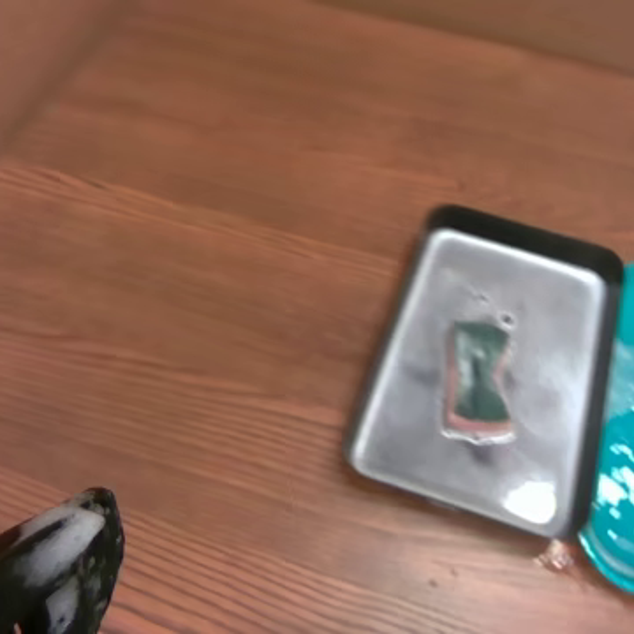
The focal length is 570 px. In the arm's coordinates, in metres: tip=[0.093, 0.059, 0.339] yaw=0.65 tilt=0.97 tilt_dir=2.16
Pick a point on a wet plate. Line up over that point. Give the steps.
Wet plate: pixel (474, 430)
Going straight down, the gripper lands at: (350, 612)
Offset right in the picture ≈ 0.092 m
Offset up in the picture ≈ 0.131 m
Picture right, in the arm's axes = (cos(yaw), sin(yaw)) = (cos(0.65), sin(0.65)) = (0.796, 0.605)
Picture up, in the arm's axes = (-sin(yaw), cos(yaw)) = (-0.605, 0.796)
Move = offset right × picture right + offset up × picture up = 0.092 × (0.796, 0.605) + 0.131 × (-0.605, 0.796) = (-0.006, 0.160) m
Target = tip + move = (0.093, 0.059) + (-0.006, 0.160) = (0.087, 0.219) m
Length of the move = √((-0.006)² + 0.160²) = 0.160 m
Already lined up (within 0.02 m)? 0.160 ≥ 0.02, so no
